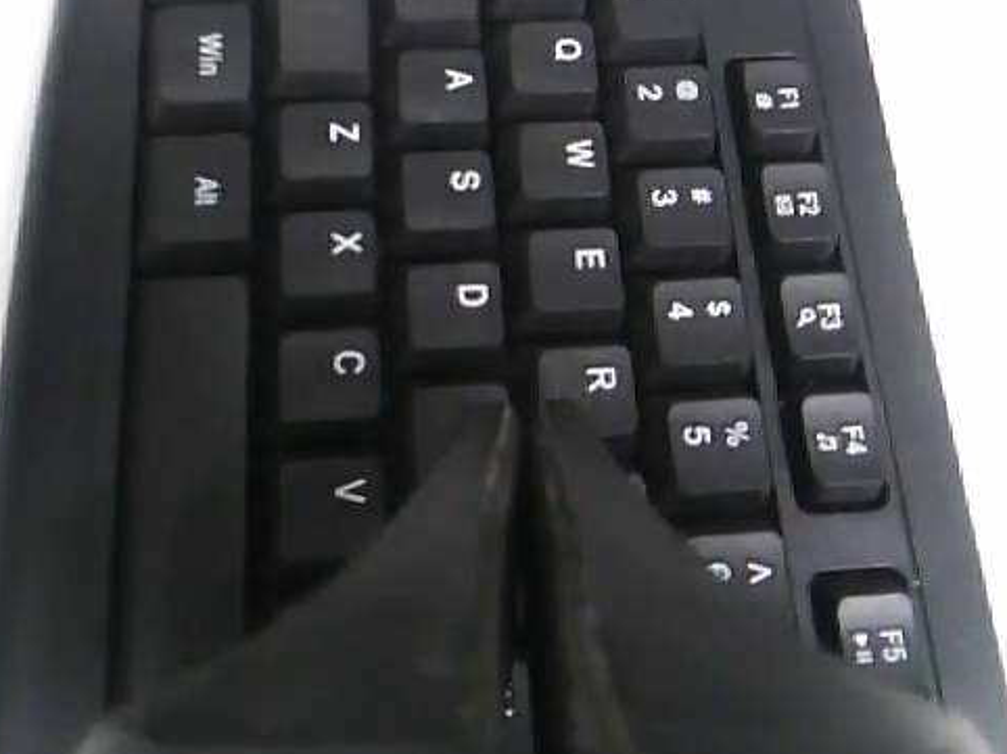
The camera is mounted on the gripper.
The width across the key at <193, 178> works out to 17mm.
